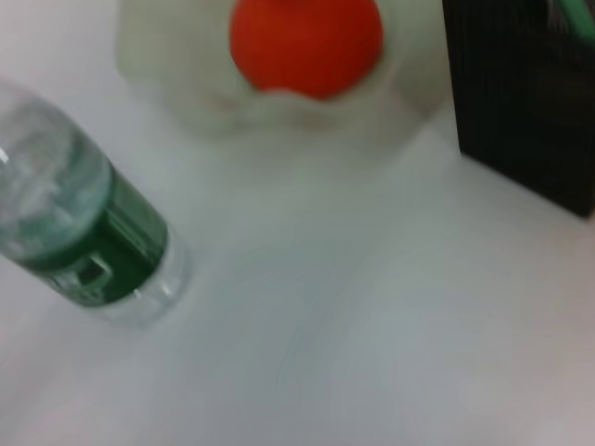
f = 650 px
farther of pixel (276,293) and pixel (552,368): pixel (276,293)
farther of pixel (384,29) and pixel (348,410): pixel (384,29)
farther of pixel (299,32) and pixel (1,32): pixel (1,32)
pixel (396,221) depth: 319 mm
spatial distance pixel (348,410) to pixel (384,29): 222 mm
